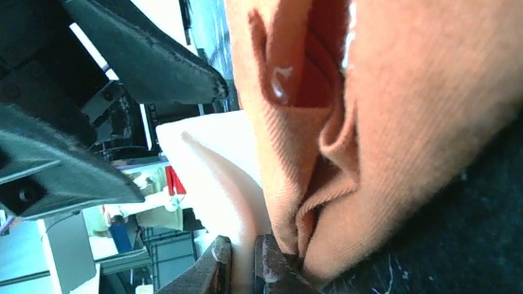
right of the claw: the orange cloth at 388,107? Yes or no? yes
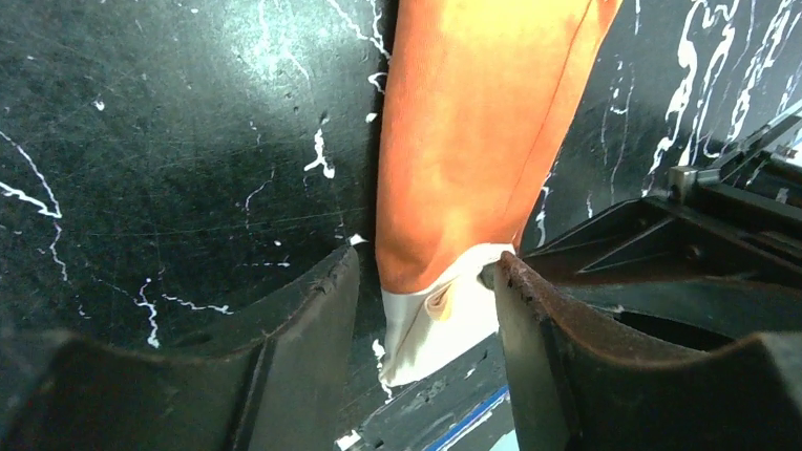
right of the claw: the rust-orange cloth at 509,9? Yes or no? yes
